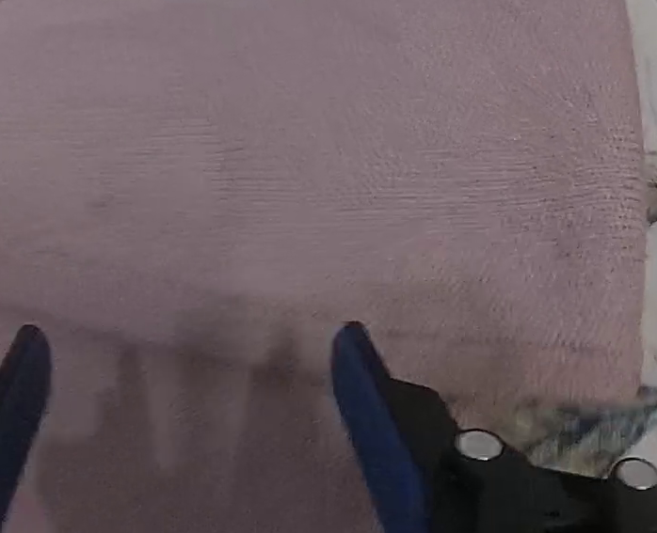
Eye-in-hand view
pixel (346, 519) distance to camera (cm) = 14.7
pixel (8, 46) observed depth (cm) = 20.5
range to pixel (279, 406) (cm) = 15.8
